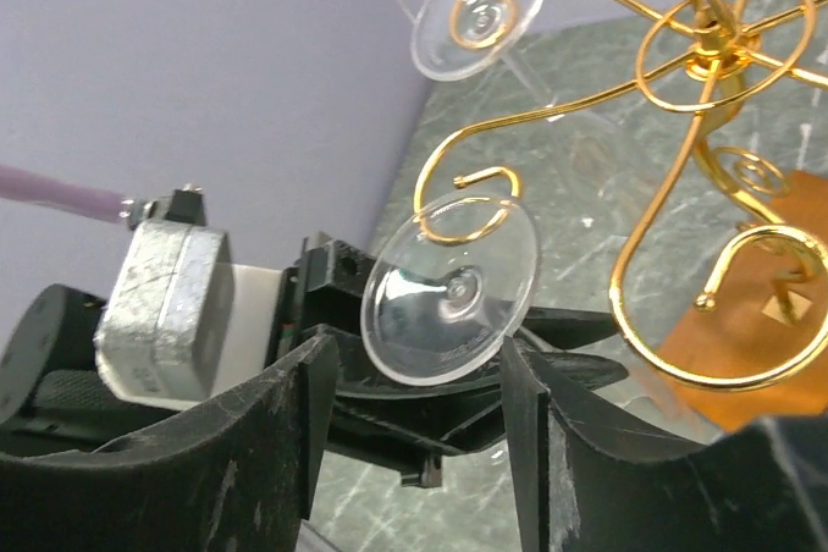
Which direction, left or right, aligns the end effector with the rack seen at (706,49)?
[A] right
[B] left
A
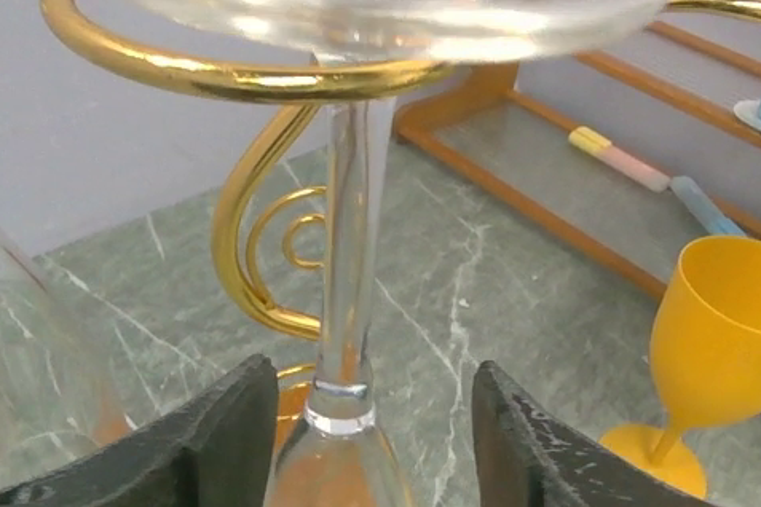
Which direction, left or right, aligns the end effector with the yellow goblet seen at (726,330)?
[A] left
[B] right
B
